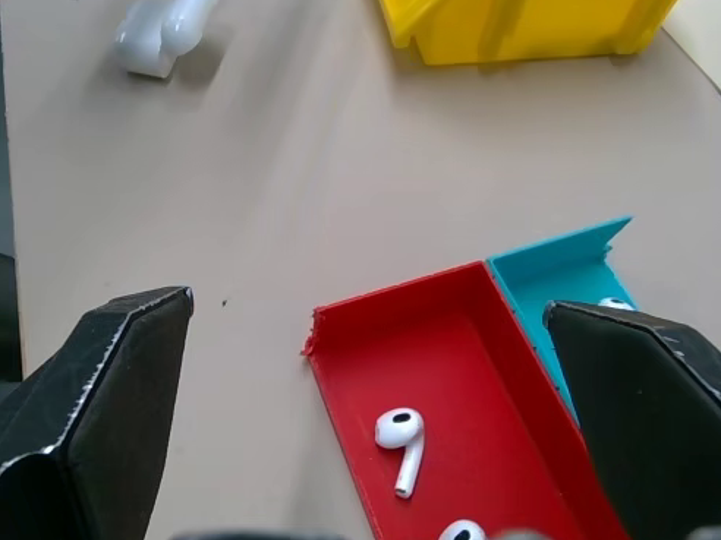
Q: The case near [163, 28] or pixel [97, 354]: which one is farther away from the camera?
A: The case near [163, 28] is the farther one.
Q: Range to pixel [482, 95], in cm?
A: 33.7 centimeters or so.
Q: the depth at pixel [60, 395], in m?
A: About 0.061 meters.
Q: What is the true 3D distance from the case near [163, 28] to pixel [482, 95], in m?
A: They're about 0.179 meters apart.
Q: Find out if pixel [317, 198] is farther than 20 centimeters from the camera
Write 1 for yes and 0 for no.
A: 1
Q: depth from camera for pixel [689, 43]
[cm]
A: Pixel [689, 43] sits about 38.3 centimeters away.
